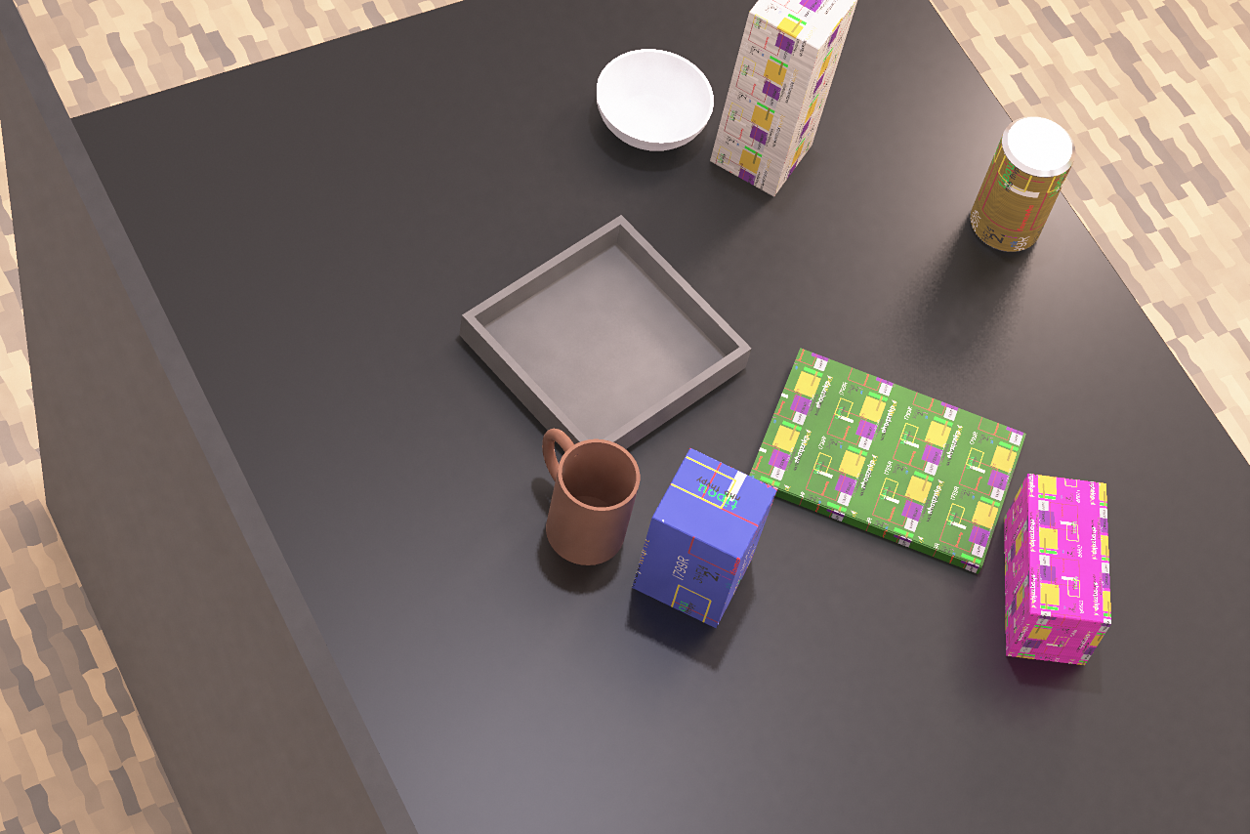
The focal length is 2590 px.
From the camera, how far is the box at pixel (1057, 569)? No need to be exact.
Answer: approximately 2.1 meters
i need the depth for the surface at (147, 568)
No need to be exact.
Answer: approximately 2.4 meters
What distance is there between the mug at pixel (591, 485) and the box at pixel (1057, 569)? No need to be exact.
Answer: approximately 0.4 meters
